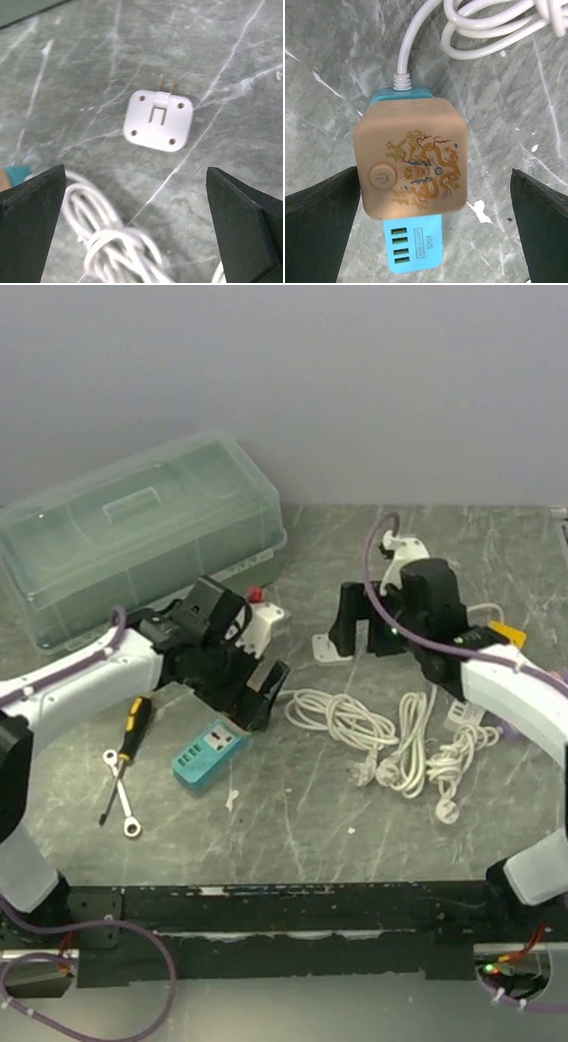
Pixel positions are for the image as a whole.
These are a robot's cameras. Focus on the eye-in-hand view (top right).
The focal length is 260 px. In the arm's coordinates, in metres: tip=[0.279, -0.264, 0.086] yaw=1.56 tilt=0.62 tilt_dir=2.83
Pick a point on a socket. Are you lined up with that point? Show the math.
Socket: pixel (412, 162)
Where the gripper would land, going straight down: (435, 172)
Offset right in the image ≈ -0.015 m
Offset up in the image ≈ 0.014 m
Image right, in the arm's axes = (cos(yaw), sin(yaw)) = (cos(1.56), sin(1.56)) = (0.011, 1.000)
Image up, in the arm's axes = (-sin(yaw), cos(yaw)) = (-1.000, 0.011)
Move = offset right × image right + offset up × image up = -0.015 × (0.011, 1.000) + 0.014 × (-1.000, 0.011) = (-0.014, -0.015) m
New position = tip + move = (0.279, -0.264) + (-0.014, -0.015) = (0.265, -0.279) m
Distance to move = √((-0.014)² + (-0.015)²) = 0.021 m
Lined up (within 0.02 m)? 0.021 ≥ 0.02, so no
